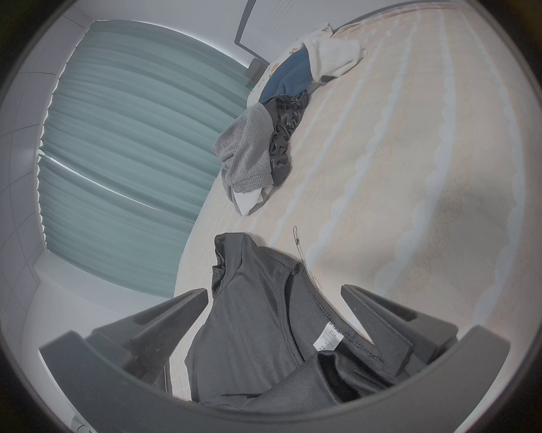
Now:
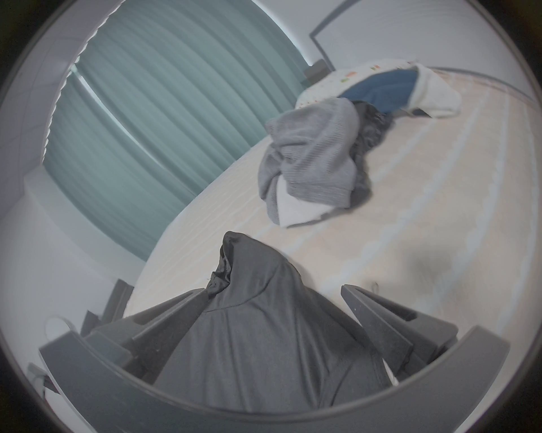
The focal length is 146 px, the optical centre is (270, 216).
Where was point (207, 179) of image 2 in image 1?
[198, 204]
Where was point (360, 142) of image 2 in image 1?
[279, 131]
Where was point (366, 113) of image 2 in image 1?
[279, 105]
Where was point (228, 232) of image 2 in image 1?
[216, 236]
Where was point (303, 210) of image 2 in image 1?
[248, 199]
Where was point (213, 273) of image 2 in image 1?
[213, 267]
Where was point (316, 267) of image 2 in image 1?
[265, 232]
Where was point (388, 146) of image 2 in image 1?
[304, 122]
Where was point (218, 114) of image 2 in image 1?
[185, 144]
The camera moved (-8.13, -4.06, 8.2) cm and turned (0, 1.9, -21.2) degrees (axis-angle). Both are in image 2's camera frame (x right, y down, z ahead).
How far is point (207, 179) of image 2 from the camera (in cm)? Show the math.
Match in image 1: (198, 204)
Lens distortion: small
Corrected for the turn = (198, 204) rotated by (0, -1.9, 21.2) degrees = (201, 177)
Parallax in x = 201 - 207 = -6 px, too small to triangulate
Depth by eye ≈ 136.1 cm
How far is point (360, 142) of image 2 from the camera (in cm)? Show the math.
Match in image 1: (279, 131)
Lens distortion: too large to triangulate
Depth by eye ≈ 22.0 cm
